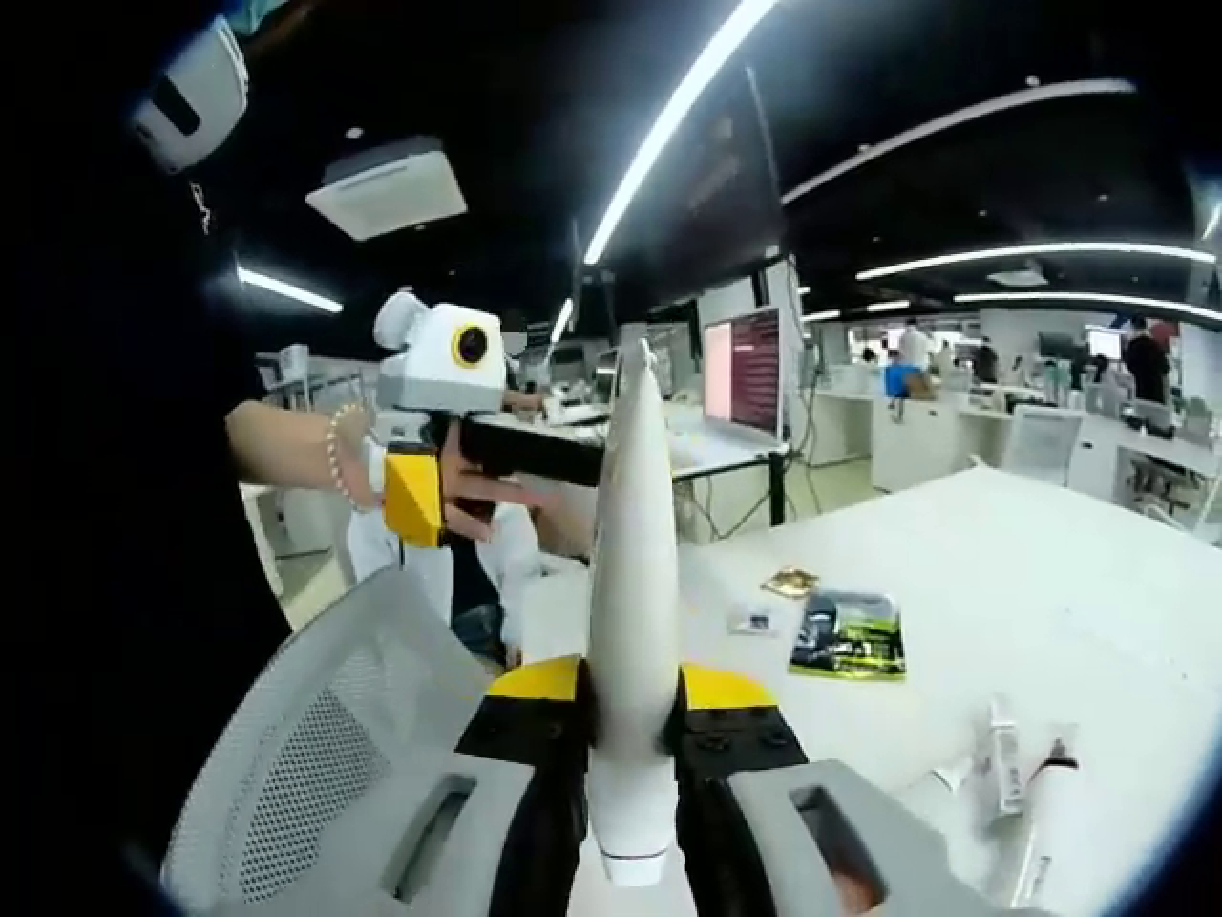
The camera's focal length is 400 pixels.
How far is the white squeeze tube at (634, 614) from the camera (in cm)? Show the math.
Actual span ≈ 2.1 cm
Endpoints: (590, 614), (676, 614)
Span in the image = 676 − 590 = 86 px
Distance = focal length × actual span ÷ span in the image = 400 × 2.1 ÷ 86 = 9.8 cm
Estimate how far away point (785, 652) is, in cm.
36.0
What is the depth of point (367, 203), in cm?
173.8
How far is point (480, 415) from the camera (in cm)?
24.7
